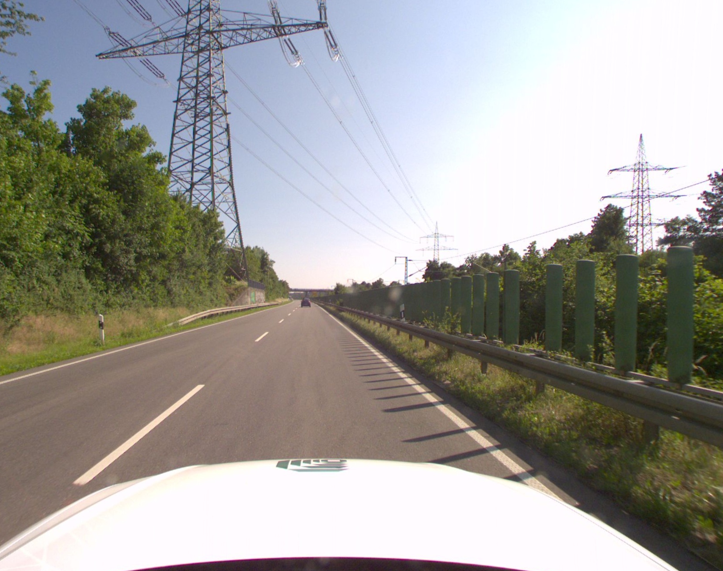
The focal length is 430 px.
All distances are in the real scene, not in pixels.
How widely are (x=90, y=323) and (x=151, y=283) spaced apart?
11297mm

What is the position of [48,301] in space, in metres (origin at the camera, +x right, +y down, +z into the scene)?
(-12.36, 0.61, 15.48)

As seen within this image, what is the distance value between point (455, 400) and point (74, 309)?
56.8ft

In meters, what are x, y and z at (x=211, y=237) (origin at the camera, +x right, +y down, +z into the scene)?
(-17.07, -5.34, 46.68)

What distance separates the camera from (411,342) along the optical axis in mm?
13467

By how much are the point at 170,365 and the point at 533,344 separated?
24.5ft

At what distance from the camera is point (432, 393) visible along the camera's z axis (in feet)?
23.4

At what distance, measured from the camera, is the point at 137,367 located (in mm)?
8993

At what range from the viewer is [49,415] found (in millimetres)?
5232

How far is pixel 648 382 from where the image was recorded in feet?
14.8

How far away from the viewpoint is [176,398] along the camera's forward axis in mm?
6310

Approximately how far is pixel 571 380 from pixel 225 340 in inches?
487

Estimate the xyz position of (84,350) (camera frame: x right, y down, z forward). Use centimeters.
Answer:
(-803, 185, 1146)

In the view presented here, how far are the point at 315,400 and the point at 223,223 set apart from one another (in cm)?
4550

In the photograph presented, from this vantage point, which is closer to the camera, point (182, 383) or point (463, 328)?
point (182, 383)

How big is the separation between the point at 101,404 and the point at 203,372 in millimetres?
2766

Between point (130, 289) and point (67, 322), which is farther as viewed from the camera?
point (130, 289)

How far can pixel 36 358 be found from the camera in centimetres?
947

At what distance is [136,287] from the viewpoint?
77.8 ft

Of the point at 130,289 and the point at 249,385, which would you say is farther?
the point at 130,289

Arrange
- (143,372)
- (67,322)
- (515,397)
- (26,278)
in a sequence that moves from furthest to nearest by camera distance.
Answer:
(67,322), (26,278), (143,372), (515,397)

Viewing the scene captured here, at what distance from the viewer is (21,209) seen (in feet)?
46.6

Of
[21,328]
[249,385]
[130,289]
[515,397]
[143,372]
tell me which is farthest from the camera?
[130,289]
